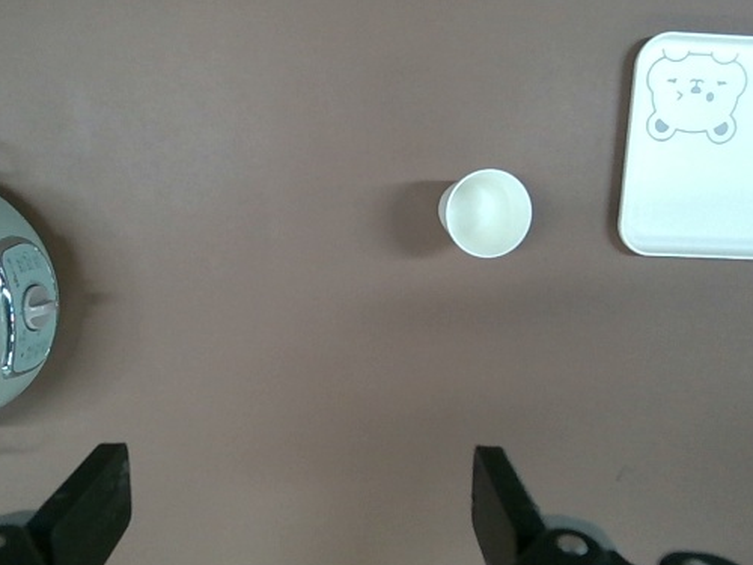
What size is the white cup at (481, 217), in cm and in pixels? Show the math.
Real size ≈ 8.7 cm
Opposite edges: (451, 236), (526, 191)
Size in pixels = √((526 − 451)² + (236 − 191)²) = 87 px
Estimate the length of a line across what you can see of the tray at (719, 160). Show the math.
Real size ≈ 22.2 cm
Opposite edges: (716, 256), (725, 35)
Size in pixels = √((725 − 716)² + (256 − 35)²) = 221 px
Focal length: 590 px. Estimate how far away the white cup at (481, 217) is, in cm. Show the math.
Depth = focal length × real size ÷ size in pixels = 590 × 8.7 ÷ 87 = 59.0 cm
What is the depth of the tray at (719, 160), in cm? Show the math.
Depth = focal length × real size ÷ size in pixels = 590 × 22.2 ÷ 221 = 59.3 cm
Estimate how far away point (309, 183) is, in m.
0.587
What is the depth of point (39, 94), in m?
0.568
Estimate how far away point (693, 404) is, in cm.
63.0
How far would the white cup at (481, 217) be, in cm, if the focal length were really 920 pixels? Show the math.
Depth = focal length × real size ÷ size in pixels = 920 × 8.7 ÷ 87 = 92.0 cm
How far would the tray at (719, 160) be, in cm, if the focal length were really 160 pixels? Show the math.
Depth = focal length × real size ÷ size in pixels = 160 × 22.2 ÷ 221 = 16.1 cm
